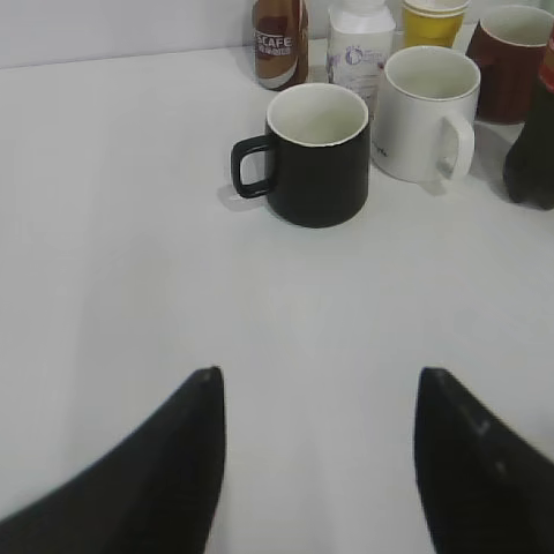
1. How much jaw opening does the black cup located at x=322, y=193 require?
10.9 cm wide.
